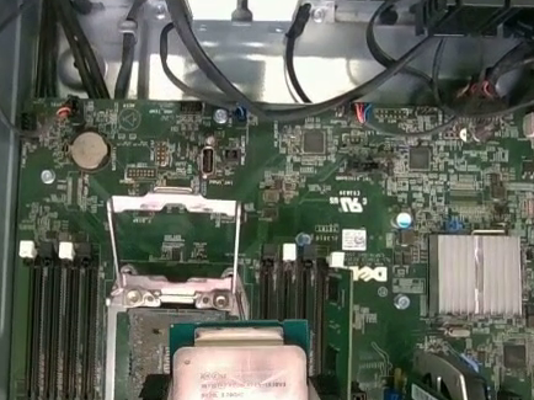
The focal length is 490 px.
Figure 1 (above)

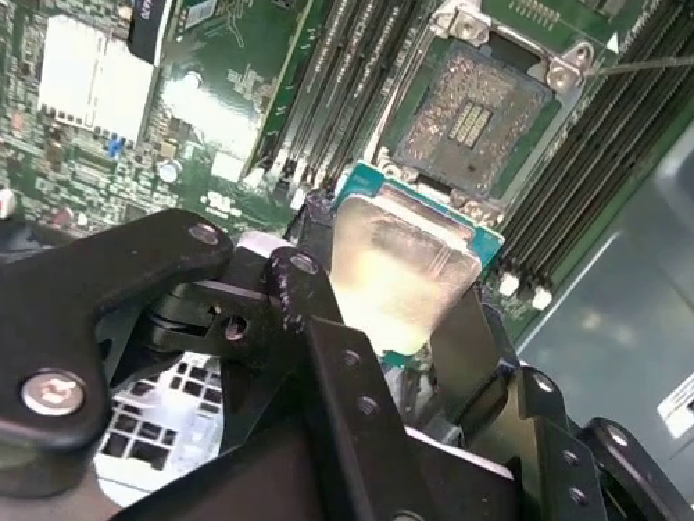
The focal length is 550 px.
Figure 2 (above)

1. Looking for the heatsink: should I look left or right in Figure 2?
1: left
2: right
1
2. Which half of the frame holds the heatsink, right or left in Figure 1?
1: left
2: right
2
